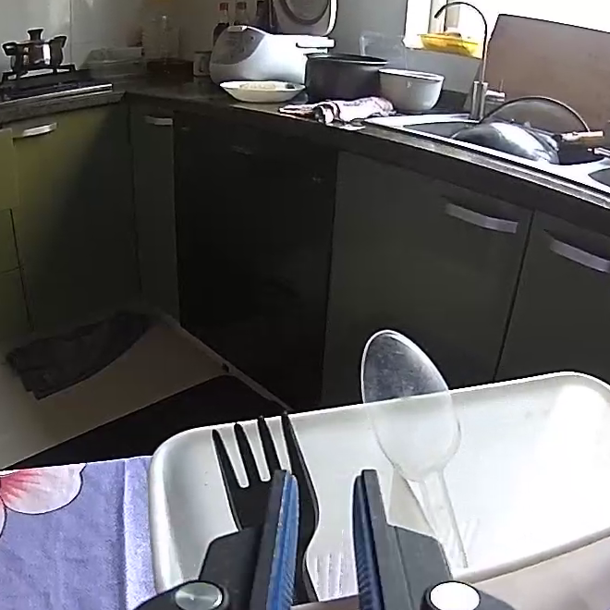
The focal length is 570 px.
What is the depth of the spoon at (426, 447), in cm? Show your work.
True span: about 2.1 cm
Endpoints: (390, 460), (459, 436)
Span in pixels = sqrt((459 - 390)^2 + (460 - 436)^2) = 73 px
Distance = focal length * true span / span in pixels = 570 * 2.1 / 73 = 16.4 cm
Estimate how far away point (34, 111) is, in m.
1.324
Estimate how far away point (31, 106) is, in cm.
131.0
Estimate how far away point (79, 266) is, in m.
1.654
